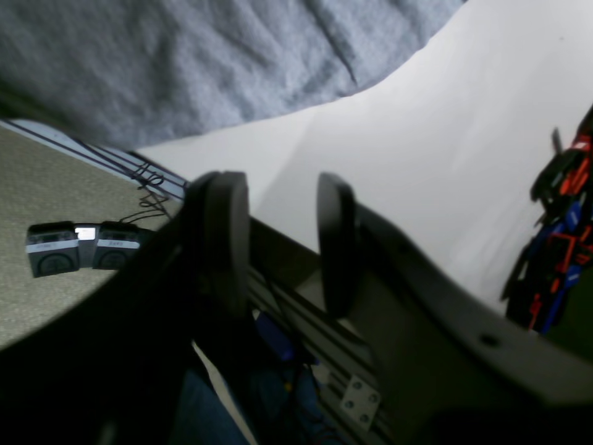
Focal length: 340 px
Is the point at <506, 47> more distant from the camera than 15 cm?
Yes.
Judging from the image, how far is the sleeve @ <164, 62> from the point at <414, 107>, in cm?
21.2 cm.
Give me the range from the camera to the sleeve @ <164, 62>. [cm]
16.3 cm.
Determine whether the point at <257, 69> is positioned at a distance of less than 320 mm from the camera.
Yes.
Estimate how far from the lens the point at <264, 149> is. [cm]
21.7 cm.
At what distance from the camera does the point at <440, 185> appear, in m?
0.360 m.
